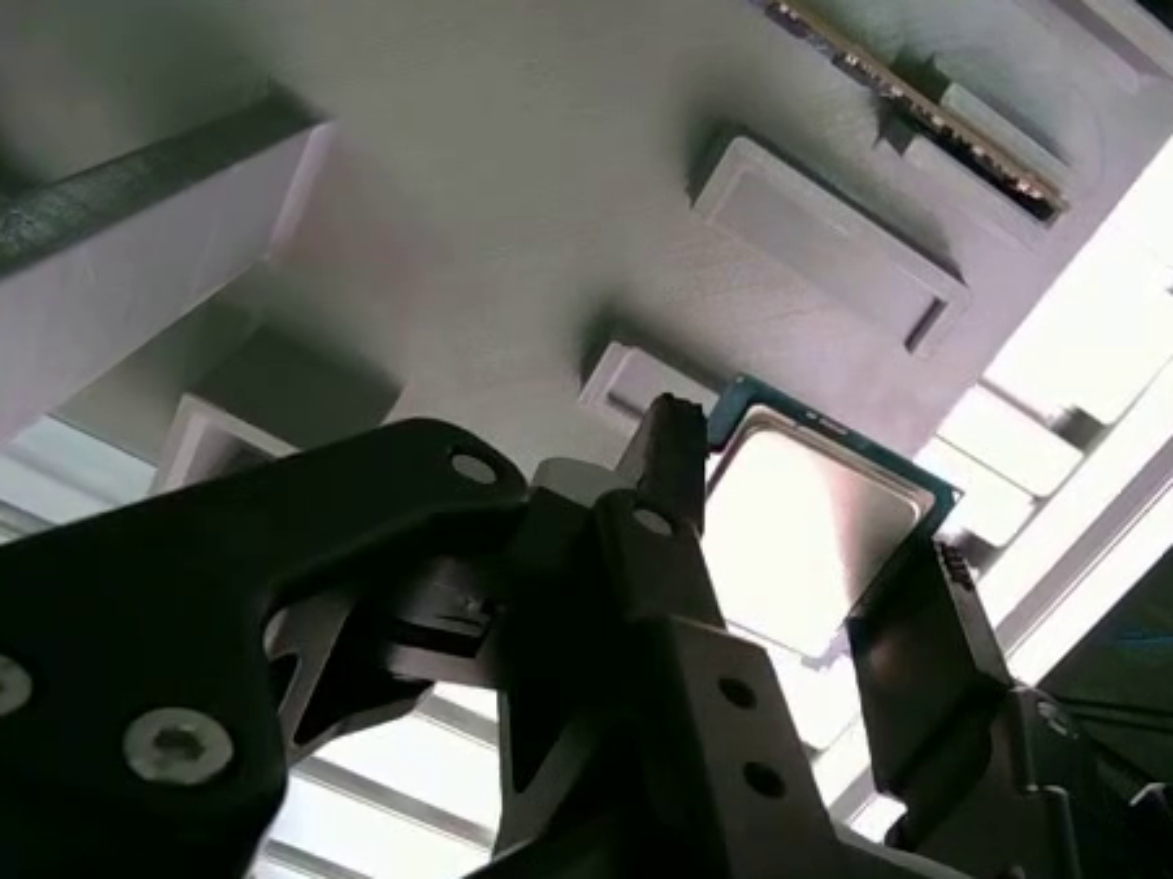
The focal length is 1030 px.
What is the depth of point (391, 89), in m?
0.197
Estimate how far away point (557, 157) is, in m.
0.203
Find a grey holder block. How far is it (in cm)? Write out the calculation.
Position in the image: (758, 198)
Edge pixels: (714, 170), (951, 326)
Size in the image = sqrt((951 - 714)^2 + (326 - 170)^2) = 284 px
True size ≈ 5.7 cm
Distance = focal length * true size / size in the image = 1030 * 5.7 / 284 = 20.7 cm
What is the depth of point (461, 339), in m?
0.224
